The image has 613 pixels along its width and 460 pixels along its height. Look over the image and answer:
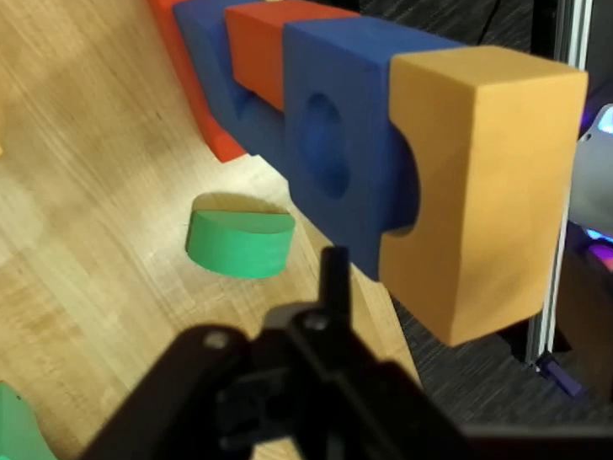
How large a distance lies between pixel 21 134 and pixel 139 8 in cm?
11.0

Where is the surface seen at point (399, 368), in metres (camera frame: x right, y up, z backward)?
(0.015, -0.022, -0.099)

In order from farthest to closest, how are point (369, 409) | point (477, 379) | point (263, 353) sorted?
1. point (477, 379)
2. point (263, 353)
3. point (369, 409)

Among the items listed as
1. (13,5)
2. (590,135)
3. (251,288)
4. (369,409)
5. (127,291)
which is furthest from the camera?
(590,135)

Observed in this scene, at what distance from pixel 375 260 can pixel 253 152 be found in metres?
0.144

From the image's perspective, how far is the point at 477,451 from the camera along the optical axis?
83mm

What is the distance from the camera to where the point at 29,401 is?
1.599 ft

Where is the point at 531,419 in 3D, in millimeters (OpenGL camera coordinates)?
(1024, -864, -2768)

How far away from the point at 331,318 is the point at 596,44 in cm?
70.7

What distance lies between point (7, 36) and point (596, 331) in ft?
1.207

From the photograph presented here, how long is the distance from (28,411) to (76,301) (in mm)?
91

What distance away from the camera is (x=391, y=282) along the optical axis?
0.201 meters

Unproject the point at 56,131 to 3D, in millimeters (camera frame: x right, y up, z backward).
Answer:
(-162, 64, -412)

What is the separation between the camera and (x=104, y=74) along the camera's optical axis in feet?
1.330

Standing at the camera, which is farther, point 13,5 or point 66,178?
point 66,178

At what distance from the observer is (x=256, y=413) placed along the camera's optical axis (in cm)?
11.6

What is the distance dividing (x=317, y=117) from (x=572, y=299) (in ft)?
0.373

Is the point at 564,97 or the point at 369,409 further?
the point at 564,97

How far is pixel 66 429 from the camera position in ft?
1.670

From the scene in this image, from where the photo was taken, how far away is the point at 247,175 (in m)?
0.477

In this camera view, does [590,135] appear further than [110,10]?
Yes

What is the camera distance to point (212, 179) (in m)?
0.467

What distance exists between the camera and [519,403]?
8.792 ft
